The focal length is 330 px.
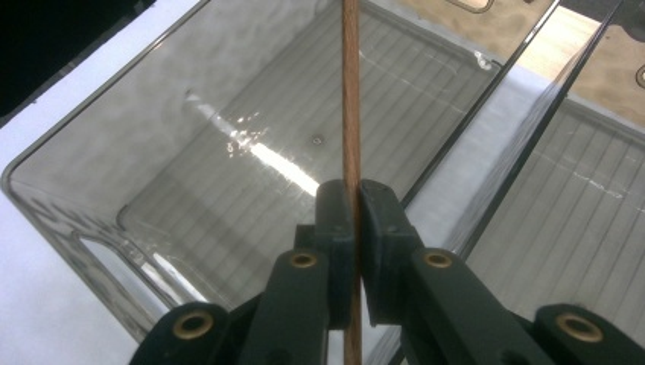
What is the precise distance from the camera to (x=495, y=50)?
23.3 centimetres

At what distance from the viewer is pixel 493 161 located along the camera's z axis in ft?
0.697

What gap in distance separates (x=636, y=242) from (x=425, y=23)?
0.196 metres

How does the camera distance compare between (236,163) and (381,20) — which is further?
(381,20)

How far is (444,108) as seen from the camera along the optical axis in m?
0.226

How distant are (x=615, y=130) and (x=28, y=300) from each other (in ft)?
1.275

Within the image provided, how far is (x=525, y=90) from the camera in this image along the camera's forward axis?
0.228 m

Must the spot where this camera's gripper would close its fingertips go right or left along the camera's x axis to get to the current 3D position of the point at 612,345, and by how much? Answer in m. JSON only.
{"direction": "right", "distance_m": 0.037}

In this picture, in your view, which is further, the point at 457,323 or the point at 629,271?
the point at 629,271

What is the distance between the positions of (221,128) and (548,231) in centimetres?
22.0

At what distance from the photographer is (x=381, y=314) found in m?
0.078

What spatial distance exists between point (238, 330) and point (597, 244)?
21.7 centimetres

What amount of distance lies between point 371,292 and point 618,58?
212mm

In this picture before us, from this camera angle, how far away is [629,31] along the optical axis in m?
0.172

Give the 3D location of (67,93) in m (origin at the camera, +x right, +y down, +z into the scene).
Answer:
(-0.202, -0.072, 0.260)

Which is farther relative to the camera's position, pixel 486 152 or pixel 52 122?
pixel 52 122

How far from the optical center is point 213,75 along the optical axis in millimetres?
218

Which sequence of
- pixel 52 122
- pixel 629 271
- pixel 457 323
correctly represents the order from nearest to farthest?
pixel 457 323, pixel 629 271, pixel 52 122

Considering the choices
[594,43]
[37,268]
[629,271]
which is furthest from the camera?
[37,268]

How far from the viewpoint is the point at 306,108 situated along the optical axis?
0.235 metres

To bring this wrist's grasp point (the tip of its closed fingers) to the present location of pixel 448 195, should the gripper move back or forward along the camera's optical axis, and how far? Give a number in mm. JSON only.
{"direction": "forward", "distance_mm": 94}

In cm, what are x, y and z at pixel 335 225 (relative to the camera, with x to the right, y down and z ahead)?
(0.3, 1.0, 7.8)

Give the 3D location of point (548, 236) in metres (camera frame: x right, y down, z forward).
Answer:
(0.133, 0.031, 0.192)

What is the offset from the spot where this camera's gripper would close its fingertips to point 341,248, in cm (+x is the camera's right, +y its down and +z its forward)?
(-0.4, 0.6, -3.8)

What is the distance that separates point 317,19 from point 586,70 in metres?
0.188

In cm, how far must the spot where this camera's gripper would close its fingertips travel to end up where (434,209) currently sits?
11.0

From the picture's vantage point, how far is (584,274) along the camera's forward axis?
18.4 centimetres
